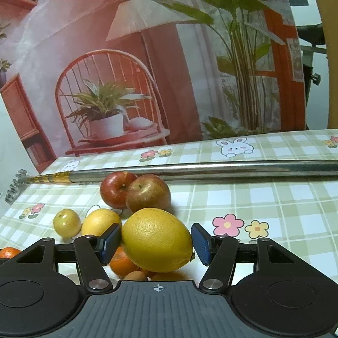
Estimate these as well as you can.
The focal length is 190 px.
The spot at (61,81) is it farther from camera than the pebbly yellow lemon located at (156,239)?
Yep.
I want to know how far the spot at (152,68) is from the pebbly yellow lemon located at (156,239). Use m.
That's roughly 0.567 m.
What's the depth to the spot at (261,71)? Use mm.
Estimated at 500 mm.
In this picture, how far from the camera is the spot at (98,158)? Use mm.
That's 524 mm.
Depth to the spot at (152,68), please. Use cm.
Estimated at 55.6 cm.
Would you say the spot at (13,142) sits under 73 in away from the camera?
Yep.
